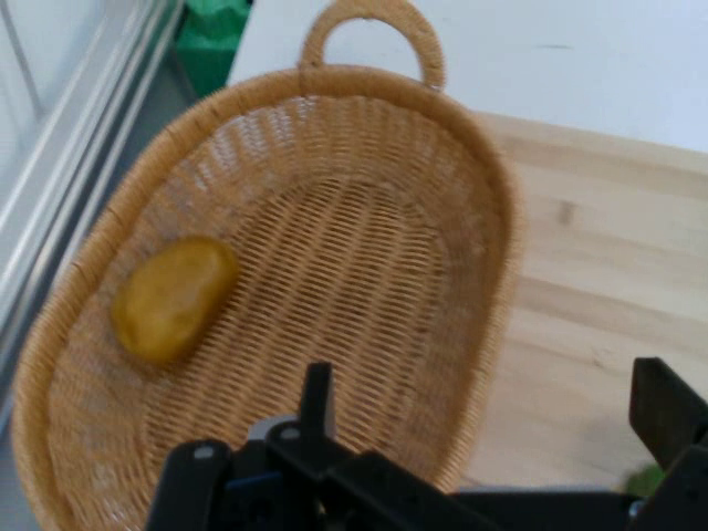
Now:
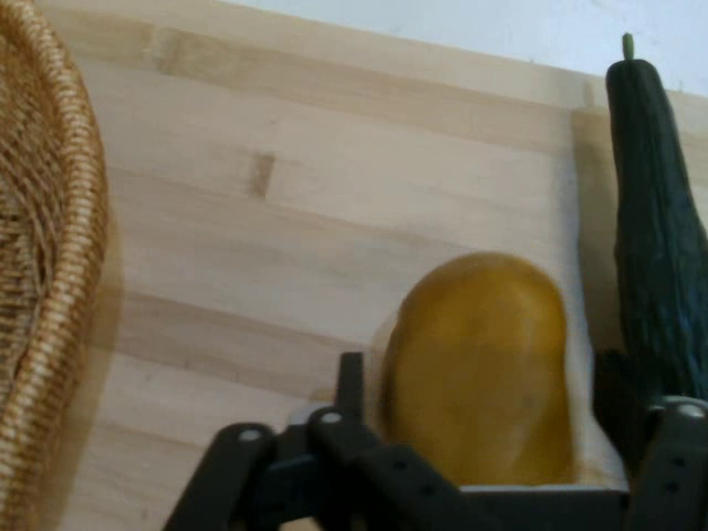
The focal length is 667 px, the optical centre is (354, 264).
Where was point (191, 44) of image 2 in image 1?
[520, 145]
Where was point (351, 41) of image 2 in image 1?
[615, 143]
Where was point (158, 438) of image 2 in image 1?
[524, 342]
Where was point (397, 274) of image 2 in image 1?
[655, 268]
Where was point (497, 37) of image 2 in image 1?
out of view
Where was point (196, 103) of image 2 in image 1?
[525, 176]
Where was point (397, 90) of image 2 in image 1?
[647, 169]
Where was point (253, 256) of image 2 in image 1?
[567, 255]
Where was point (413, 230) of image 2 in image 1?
[663, 245]
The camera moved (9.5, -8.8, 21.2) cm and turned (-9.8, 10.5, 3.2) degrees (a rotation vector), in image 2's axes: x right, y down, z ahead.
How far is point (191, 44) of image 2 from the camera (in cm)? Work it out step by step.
Match in image 1: (520, 145)
Lens distortion: small
Without the rotation = (520, 145) rotated by (9.8, -10.5, -3.2) degrees = (389, 21)
Disparity in x = 389 - 191 = 198 px
Pixels from centre = 389 - 354 = 35 px
Depth = (focal length * move right - pixels from centre * move ahead) / disparity = (667 * 9.5 - 35 * 21.2) / 198 = (6336.5 - 742) / 198 = 5594.5 / 198 = 28.3 cm
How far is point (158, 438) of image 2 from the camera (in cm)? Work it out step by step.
Match in image 1: (524, 342)
Lens distortion: small
Without the rotation = (524, 342) rotated by (9.8, -10.5, -3.2) degrees = (398, 221)
Disparity in x = 398 - 158 = 240 px
Pixels from centre = 398 - 354 = 44 px
Depth = (focal length * move right - pixels from centre * move ahead) / disparity = (667 * 9.5 - 44 * 21.2) / 240 = (6336.5 - 932.8) / 240 = 5403.7 / 240 = 22.5 cm
